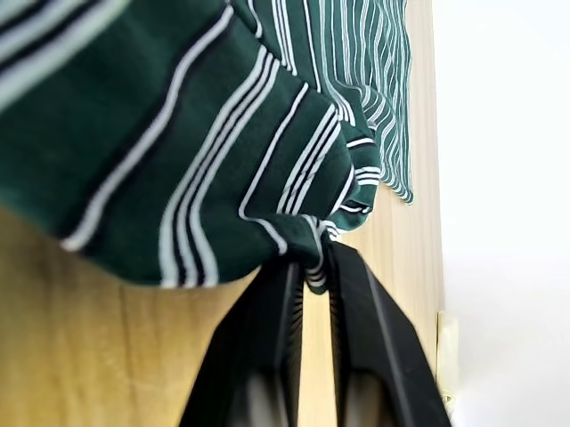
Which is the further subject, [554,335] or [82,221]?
[554,335]

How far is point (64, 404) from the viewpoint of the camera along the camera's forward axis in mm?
83

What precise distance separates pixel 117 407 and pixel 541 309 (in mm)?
775

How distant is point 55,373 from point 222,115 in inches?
4.11

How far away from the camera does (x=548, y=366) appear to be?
0.575 meters

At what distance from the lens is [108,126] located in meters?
0.083

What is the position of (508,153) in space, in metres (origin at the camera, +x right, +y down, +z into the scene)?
(0.459, -0.155, 0.568)

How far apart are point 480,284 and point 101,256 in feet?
2.479

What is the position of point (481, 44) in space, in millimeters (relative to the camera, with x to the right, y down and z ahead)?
(401, -384, 560)

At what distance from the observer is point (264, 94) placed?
0.124m

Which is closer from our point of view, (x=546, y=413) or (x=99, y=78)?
(x=99, y=78)

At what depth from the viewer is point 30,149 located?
7.2cm

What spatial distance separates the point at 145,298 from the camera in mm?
98

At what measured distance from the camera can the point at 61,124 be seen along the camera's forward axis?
2.99 inches

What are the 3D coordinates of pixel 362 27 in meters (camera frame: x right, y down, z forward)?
(0.066, -0.180, 0.243)

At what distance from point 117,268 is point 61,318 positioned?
21mm

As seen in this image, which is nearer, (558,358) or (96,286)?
(96,286)

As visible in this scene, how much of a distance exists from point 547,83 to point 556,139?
11.0 cm

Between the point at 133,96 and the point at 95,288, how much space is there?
0.063 meters

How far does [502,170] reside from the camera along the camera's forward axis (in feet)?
1.897

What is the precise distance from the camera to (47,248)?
3.08 inches
